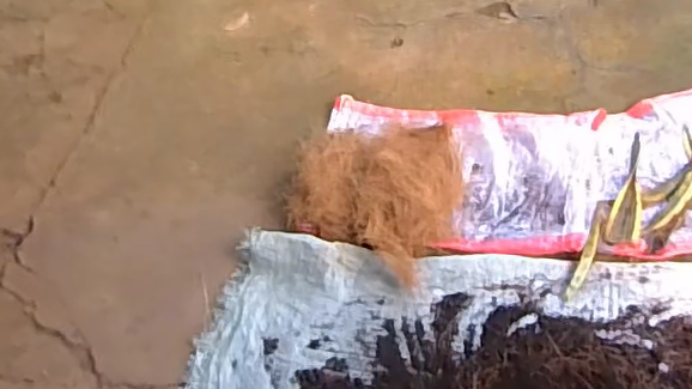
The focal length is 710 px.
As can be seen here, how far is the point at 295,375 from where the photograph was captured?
0.870m

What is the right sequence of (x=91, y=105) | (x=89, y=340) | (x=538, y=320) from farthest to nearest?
1. (x=91, y=105)
2. (x=89, y=340)
3. (x=538, y=320)

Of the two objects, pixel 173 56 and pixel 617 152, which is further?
pixel 173 56

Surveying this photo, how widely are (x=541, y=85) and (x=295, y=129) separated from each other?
1.411ft

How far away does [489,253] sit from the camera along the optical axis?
0.955 metres

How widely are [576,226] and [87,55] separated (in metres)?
1.009

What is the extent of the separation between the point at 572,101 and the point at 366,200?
433 millimetres

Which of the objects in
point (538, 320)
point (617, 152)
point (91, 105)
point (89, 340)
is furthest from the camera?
point (91, 105)

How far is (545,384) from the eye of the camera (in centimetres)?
76.5

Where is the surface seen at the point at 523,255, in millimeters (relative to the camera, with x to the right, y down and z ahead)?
(239, 82, 932)

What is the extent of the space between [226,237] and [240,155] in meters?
0.186

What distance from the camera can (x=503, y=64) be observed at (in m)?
1.292

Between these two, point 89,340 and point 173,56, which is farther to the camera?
point 173,56

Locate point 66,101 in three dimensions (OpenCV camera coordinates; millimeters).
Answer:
(-502, -166, 1380)

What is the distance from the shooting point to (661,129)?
1.091m

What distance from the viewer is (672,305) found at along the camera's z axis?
85.9 cm

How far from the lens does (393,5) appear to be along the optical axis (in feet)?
4.852

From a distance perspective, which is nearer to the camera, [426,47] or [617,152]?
[617,152]

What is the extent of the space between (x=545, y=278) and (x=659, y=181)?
261 mm

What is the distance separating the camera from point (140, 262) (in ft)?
3.439

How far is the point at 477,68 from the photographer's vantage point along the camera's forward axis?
1.290 meters

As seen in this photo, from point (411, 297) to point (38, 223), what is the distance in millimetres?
597

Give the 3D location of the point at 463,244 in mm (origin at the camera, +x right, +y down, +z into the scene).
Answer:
(165, 70, 975)
